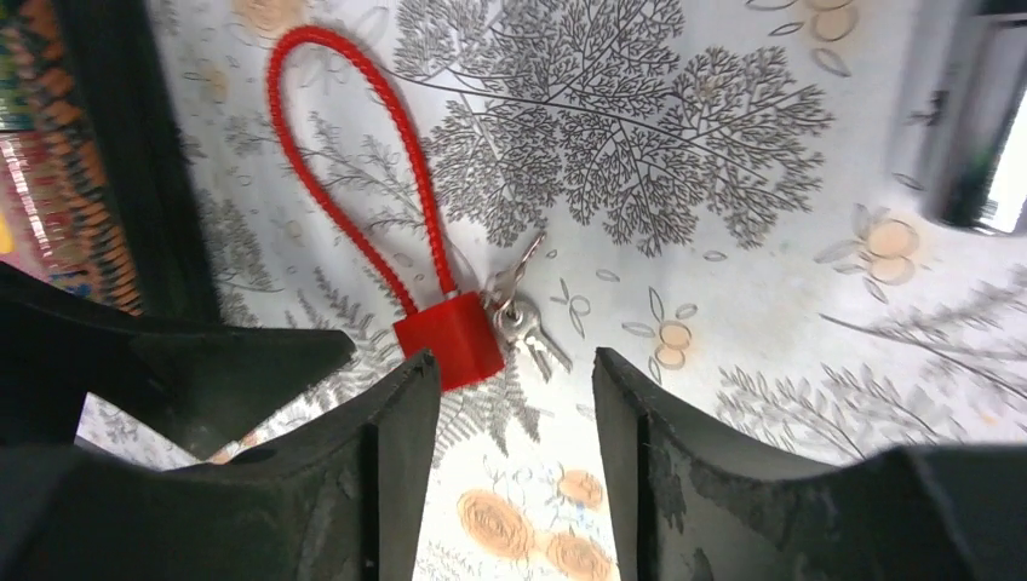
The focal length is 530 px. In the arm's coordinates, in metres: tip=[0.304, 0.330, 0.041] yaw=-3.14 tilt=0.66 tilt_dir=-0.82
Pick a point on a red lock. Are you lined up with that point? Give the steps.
Red lock: pixel (447, 329)
Going straight down, the gripper lands at: (564, 314)
Error right in the picture ~ -0.035 m
Error up in the picture ~ -0.006 m
Picture right, in the arm's axes = (cos(yaw), sin(yaw)) = (cos(-3.14), sin(-3.14)) = (-1.000, -0.002)
Picture up, in the arm's axes = (-sin(yaw), cos(yaw)) = (0.002, -1.000)
Move = error right * picture right + error up * picture up = -0.035 * (-1.000, -0.002) + (-0.006) * (0.002, -1.000) = (0.035, 0.006) m
Goal = tip + move = (0.304, 0.330) + (0.035, 0.006) = (0.339, 0.336) m
Length of the move = sqrt(0.035**2 + 0.006**2) = 0.036 m
Lined up (within 0.02 m)? 0.036 >= 0.02, so no
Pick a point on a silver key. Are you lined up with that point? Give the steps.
Silver key: pixel (518, 321)
Going straight down, the gripper lands at: (564, 314)
Error right in the picture ~ -0.017 m
Error up in the picture ~ -0.007 m
Picture right, in the arm's axes = (cos(yaw), sin(yaw)) = (cos(-3.14), sin(-3.14)) = (-1.000, -0.002)
Picture up, in the arm's axes = (-sin(yaw), cos(yaw)) = (0.002, -1.000)
Move = error right * picture right + error up * picture up = -0.017 * (-1.000, -0.002) + (-0.007) * (0.002, -1.000) = (0.017, 0.007) m
Goal = tip + move = (0.304, 0.330) + (0.017, 0.007) = (0.321, 0.337) m
Length of the move = sqrt(0.017**2 + 0.007**2) = 0.018 m
Lined up (within 0.02 m)? 0.018 < 0.02, so yes
